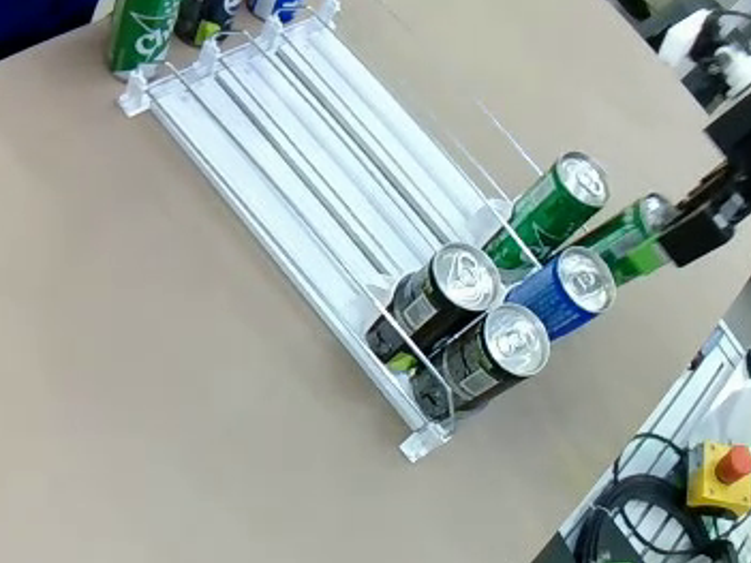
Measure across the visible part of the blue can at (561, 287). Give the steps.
Actual size ≈ 5.0 cm
Edge pixels: (545, 266), (587, 323)
Size in the image = √((587 − 545)² + (323 − 266)²) = 71 px
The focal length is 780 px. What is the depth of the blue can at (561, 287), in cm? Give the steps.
Distance = focal length × actual size ÷ size in the image = 780 × 5.0 ÷ 71 = 54.9 cm
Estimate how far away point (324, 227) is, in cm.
62.3
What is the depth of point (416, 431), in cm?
59.7
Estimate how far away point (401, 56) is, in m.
0.74
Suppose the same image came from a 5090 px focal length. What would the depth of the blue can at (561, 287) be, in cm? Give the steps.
Distance = focal length × actual size ÷ size in the image = 5090 × 5.0 ÷ 71 = 358.5 cm
